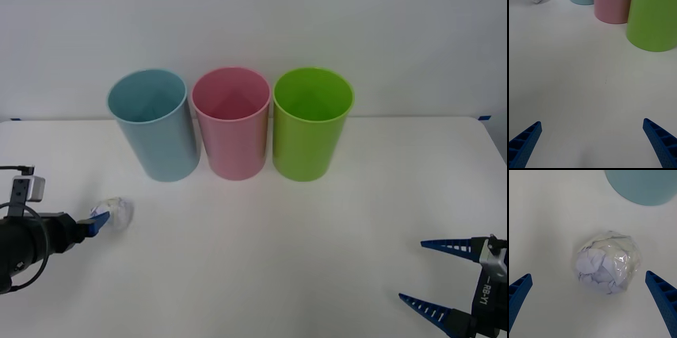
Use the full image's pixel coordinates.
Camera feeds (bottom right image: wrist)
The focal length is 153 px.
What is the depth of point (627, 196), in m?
0.27
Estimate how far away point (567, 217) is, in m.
0.25
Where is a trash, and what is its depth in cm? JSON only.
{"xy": [606, 262], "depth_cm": 15.5}
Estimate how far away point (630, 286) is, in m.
0.21
